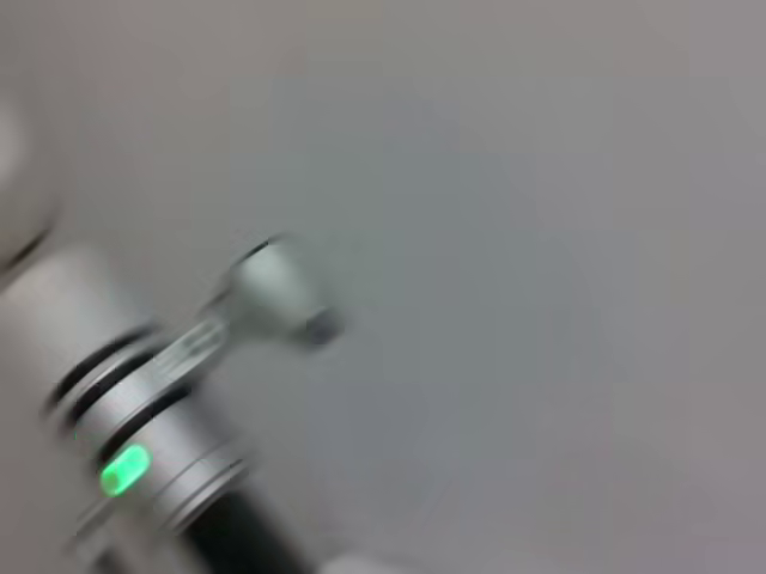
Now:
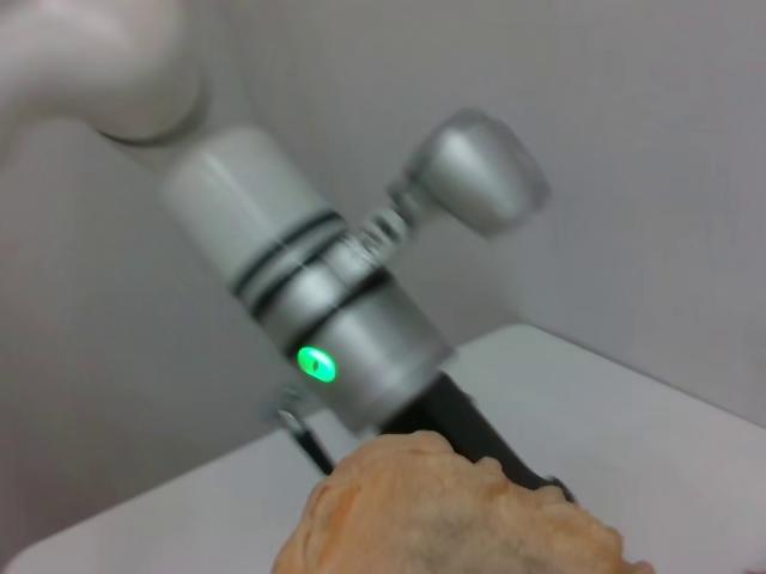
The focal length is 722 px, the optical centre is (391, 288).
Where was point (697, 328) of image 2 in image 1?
[503, 527]
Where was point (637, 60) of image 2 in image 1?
[428, 300]
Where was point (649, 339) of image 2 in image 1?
[467, 544]
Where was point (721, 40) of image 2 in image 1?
[484, 284]
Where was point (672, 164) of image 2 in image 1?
[464, 382]
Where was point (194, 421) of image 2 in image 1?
out of view
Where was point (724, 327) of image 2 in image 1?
[523, 523]
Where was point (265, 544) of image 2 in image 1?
out of view
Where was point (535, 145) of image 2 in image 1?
[358, 372]
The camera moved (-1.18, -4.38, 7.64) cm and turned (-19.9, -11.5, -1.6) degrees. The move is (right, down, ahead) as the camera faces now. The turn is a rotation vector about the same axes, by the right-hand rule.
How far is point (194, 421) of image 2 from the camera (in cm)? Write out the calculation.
Match in image 1: out of view, so can't triangulate
Estimated depth ≈ 116.7 cm
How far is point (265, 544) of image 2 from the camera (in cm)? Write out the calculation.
Match in image 1: out of view, so can't triangulate
Estimated depth ≈ 58.5 cm
